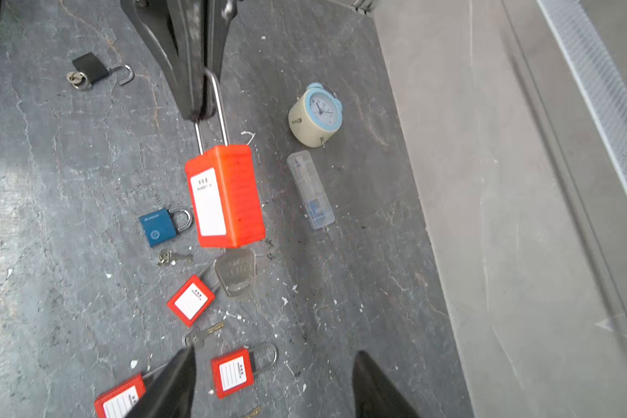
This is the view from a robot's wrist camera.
Question: If an outpainting tool extended the scene outward past the alarm clock, away from the key at (194, 339), which border would grow, left or right?
Answer: right

Question: If the two objects were actually the same size, which would look bigger in the image, the alarm clock or the red padlock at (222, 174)?
Answer: the red padlock

Question: Towing the key at (194, 339) and the red padlock away from the lens together, is the red padlock the trailing one?
Answer: yes

Question: A person stands across from the camera looking straight at it. To that person, is the key at (194, 339) on the left or right side of the alarm clock?
Answer: right

